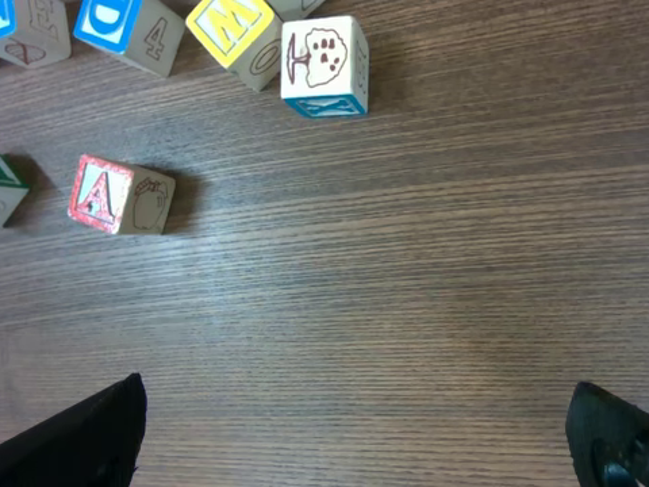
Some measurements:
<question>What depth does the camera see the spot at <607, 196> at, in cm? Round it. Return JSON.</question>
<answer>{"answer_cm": 17}</answer>
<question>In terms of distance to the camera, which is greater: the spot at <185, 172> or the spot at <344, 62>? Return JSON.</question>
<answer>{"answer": "spot at <185, 172>"}</answer>
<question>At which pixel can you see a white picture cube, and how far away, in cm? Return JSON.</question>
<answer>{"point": [322, 61], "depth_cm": 17}</answer>
